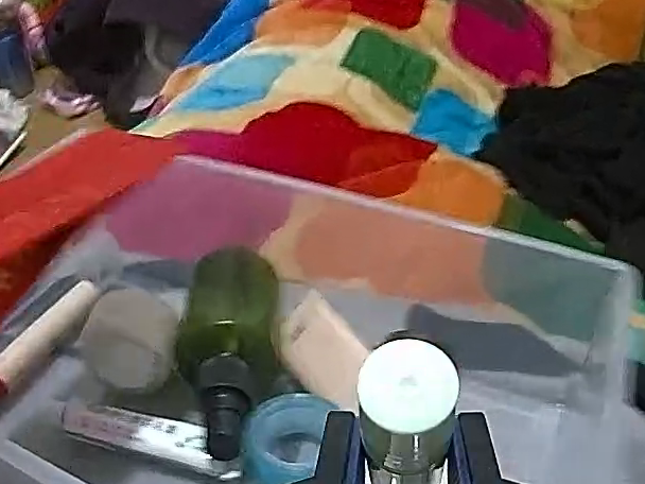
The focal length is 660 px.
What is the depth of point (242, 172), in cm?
26.6
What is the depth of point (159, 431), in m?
0.227
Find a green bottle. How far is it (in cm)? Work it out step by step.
Position in the image: (229, 328)
Opposite edges: (174, 353), (277, 354)
Apparent size = √((277 − 174)² + (354 − 353)²) = 103 px
Physical size ≈ 4.0 cm
Depth = focal length × physical size ÷ apparent size = 660 × 4.0 ÷ 103 = 25.6 cm
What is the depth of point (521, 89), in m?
0.721
